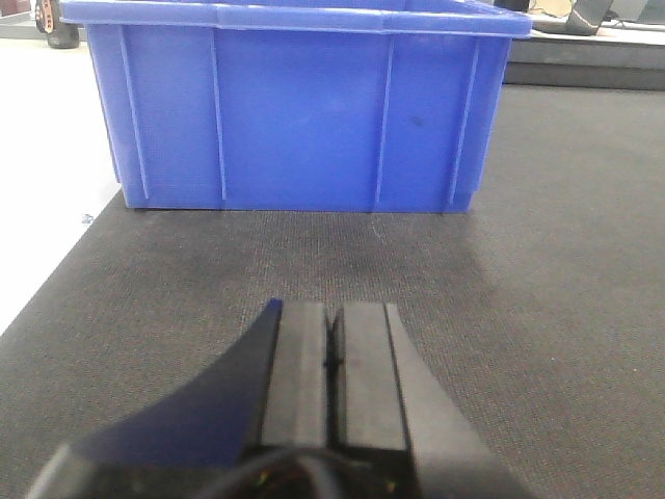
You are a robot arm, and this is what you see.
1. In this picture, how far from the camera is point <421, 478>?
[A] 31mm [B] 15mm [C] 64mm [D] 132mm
C
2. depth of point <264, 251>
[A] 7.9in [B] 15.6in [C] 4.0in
B
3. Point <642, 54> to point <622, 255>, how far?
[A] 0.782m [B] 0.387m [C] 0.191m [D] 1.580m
A
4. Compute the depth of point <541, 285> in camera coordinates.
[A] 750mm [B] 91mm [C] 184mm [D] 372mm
D
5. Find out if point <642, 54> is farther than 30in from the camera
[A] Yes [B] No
A
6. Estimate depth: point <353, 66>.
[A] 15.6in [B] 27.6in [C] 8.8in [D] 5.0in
A
